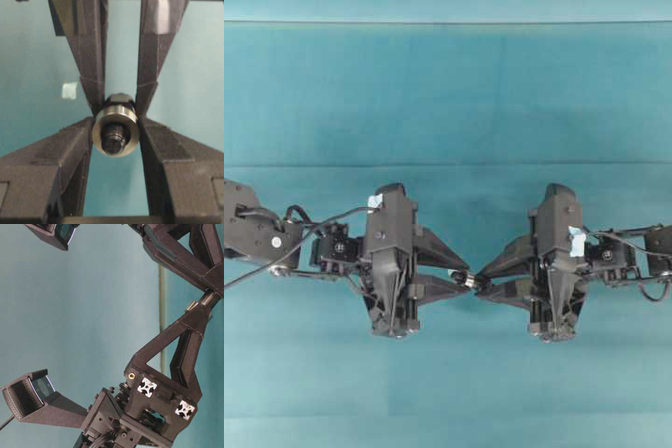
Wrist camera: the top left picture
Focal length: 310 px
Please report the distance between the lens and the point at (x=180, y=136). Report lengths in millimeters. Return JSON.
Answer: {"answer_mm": 124}
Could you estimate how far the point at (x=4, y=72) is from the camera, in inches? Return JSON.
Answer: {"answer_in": 11.1}
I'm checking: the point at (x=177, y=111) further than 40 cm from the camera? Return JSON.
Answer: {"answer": false}
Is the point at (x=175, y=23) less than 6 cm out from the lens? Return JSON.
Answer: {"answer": false}
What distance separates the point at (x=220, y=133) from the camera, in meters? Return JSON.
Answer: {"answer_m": 0.278}
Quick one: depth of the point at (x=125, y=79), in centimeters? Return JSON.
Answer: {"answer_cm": 28.8}
